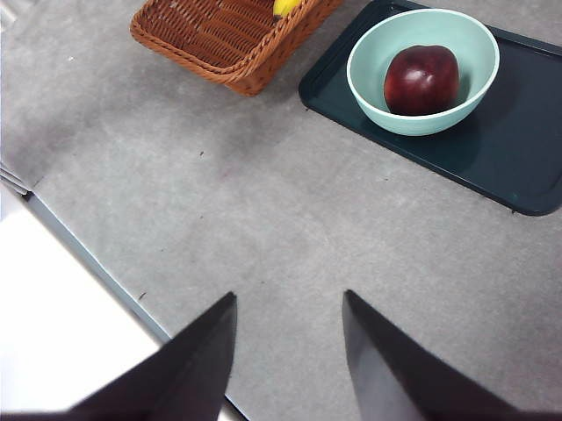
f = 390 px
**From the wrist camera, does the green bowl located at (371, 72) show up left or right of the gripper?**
right

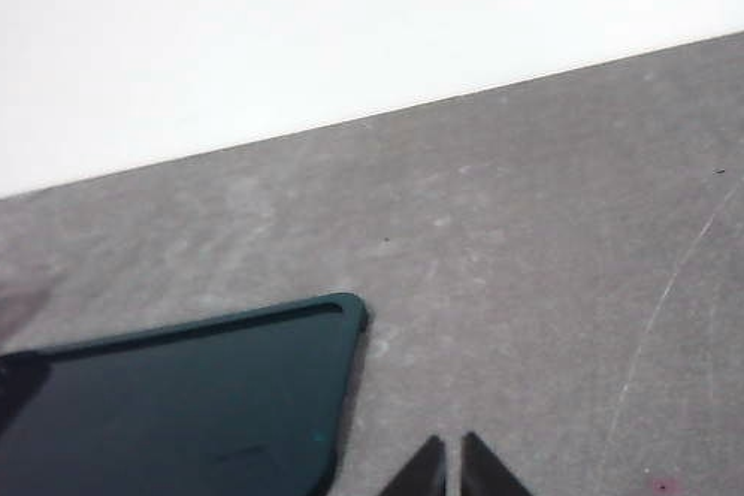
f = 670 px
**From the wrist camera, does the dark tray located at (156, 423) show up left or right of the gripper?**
left

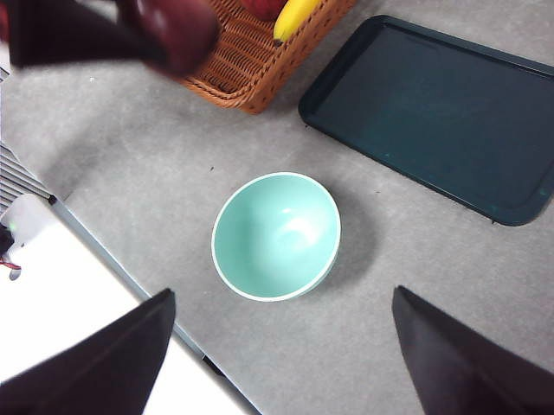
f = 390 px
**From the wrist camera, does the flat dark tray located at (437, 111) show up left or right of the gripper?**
right

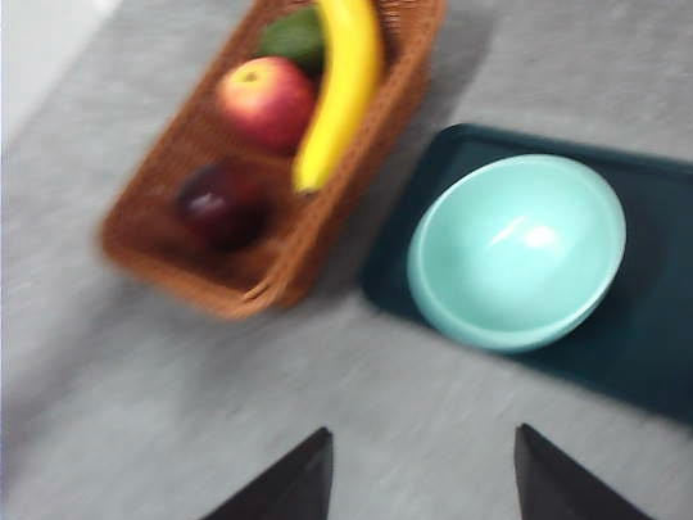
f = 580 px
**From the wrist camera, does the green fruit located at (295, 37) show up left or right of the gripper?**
left

